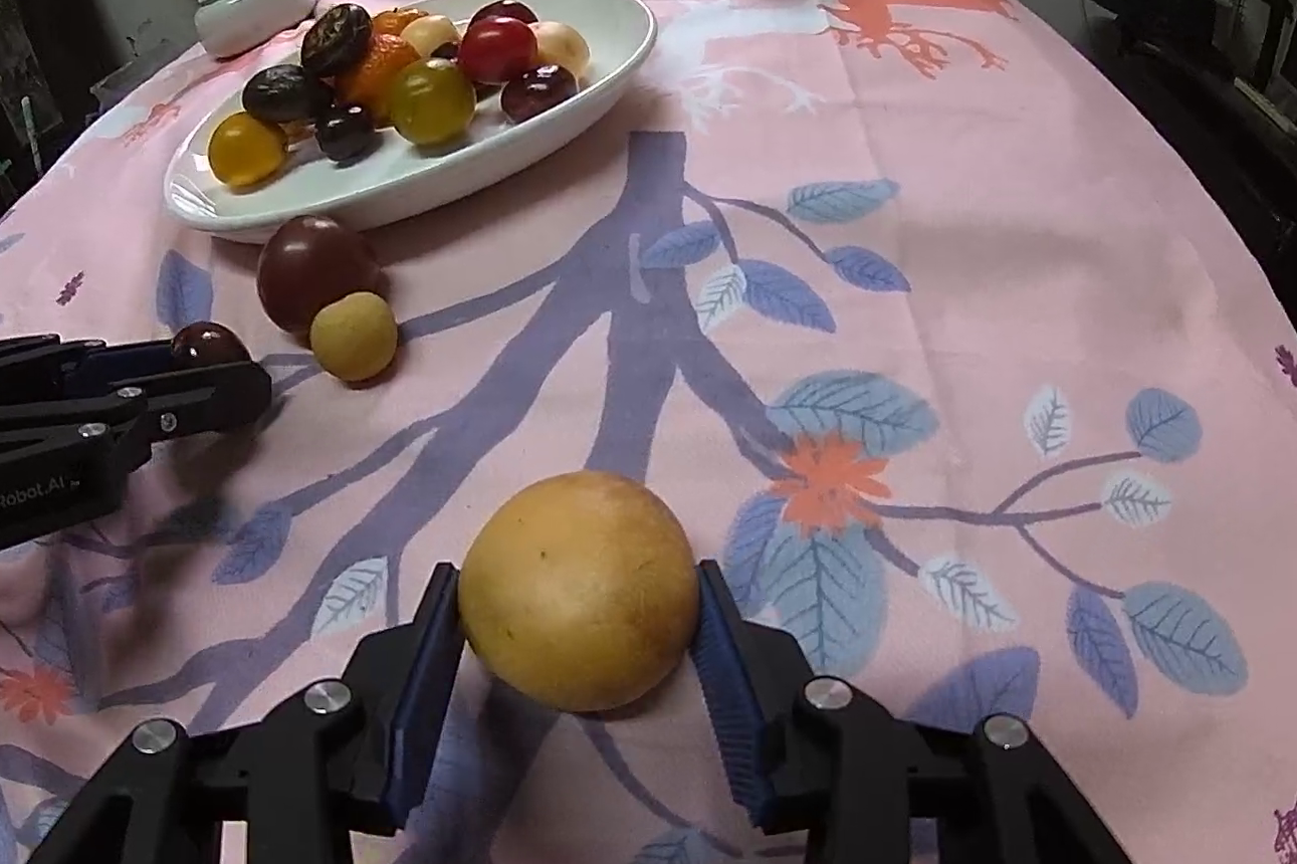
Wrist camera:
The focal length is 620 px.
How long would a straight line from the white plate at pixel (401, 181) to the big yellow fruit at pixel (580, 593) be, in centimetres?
about 14.7 centimetres
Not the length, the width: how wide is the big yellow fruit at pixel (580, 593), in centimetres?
about 4.3 centimetres
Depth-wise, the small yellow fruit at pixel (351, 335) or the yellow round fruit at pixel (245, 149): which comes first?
the small yellow fruit
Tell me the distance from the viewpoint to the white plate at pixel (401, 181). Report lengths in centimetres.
about 18.3 centimetres
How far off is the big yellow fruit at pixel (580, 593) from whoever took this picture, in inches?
about 3.9 inches
